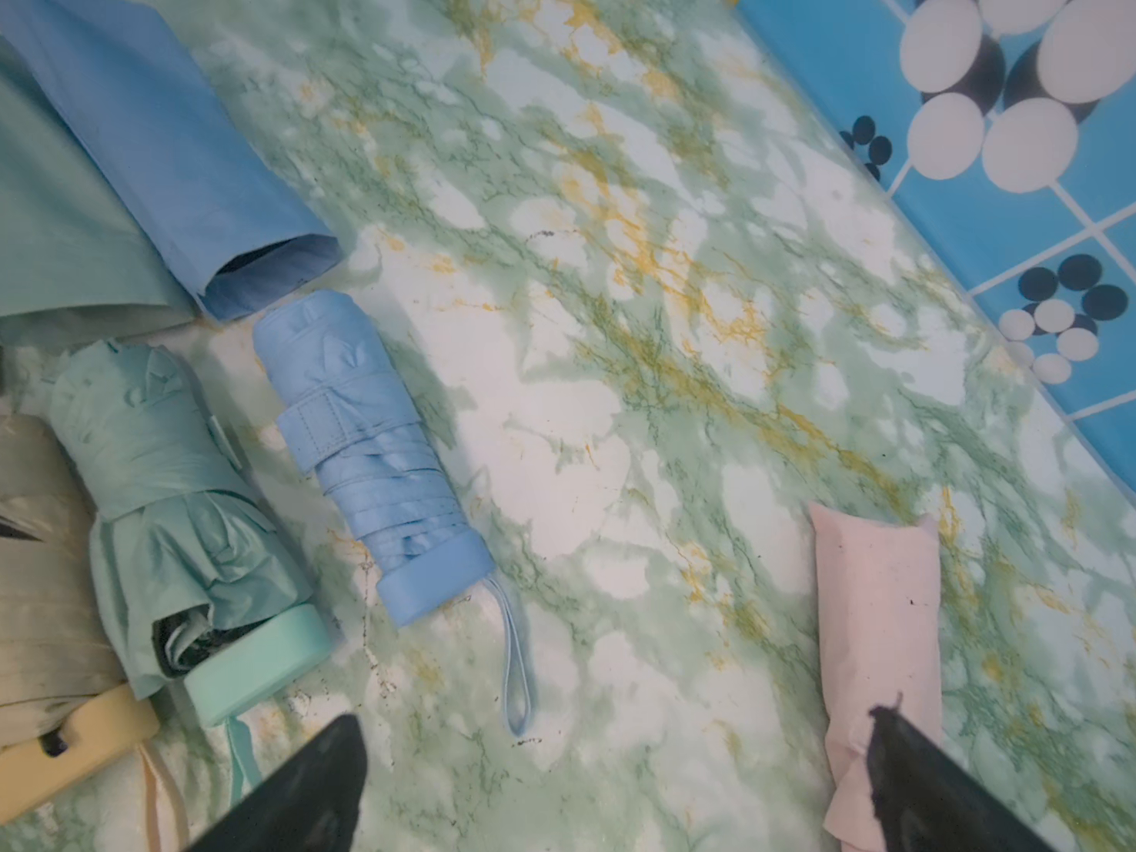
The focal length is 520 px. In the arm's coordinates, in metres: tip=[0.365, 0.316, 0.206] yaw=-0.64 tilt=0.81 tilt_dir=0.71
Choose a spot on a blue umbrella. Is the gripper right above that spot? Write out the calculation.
Blue umbrella: pixel (371, 452)
Where the gripper would land: (523, 672)
Error right in the picture ≈ -0.082 m
Error up in the picture ≈ 0.095 m
Picture right, in the arm's axes = (cos(yaw), sin(yaw)) = (cos(-0.64), sin(-0.64)) = (0.802, -0.597)
Picture up, in the arm's axes = (-sin(yaw), cos(yaw)) = (0.597, 0.802)
Move = error right × picture right + error up × picture up = -0.082 × (0.802, -0.597) + 0.095 × (0.597, 0.802) = (-0.009, 0.125) m
Target = tip + move = (0.365, 0.316) + (-0.009, 0.125) = (0.356, 0.441) m
Length of the move = √((-0.009)² + 0.125²) = 0.125 m
Lined up (within 0.02 m)? 0.125 ≥ 0.02, so no
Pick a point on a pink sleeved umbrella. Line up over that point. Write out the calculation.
Pink sleeved umbrella: pixel (876, 623)
Where the gripper would land: (523, 672)
Error right in the picture ≈ 0.182 m
Error up in the picture ≈ 0.026 m
Picture right, in the arm's axes = (cos(yaw), sin(yaw)) = (cos(-0.64), sin(-0.64)) = (0.802, -0.597)
Picture up, in the arm's axes = (-sin(yaw), cos(yaw)) = (0.597, 0.802)
Move = error right × picture right + error up × picture up = 0.182 × (0.802, -0.597) + 0.026 × (0.597, 0.802) = (0.161, -0.088) m
Target = tip + move = (0.365, 0.316) + (0.161, -0.088) = (0.526, 0.228) m
Length of the move = √(0.161² + (-0.088)²) = 0.183 m
Lined up to begin with (within 0.02 m)? 0.183 ≥ 0.02, so no
